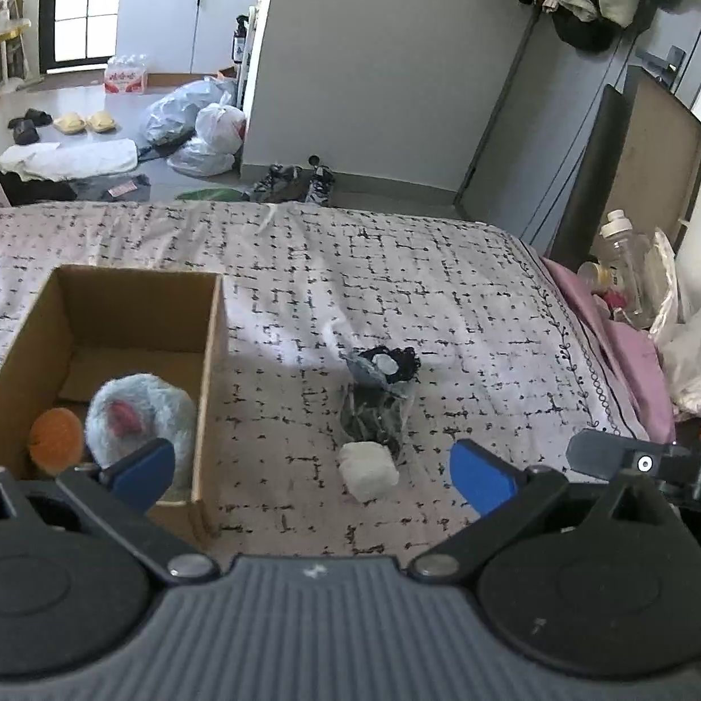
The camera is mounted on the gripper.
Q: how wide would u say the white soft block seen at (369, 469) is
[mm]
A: 41
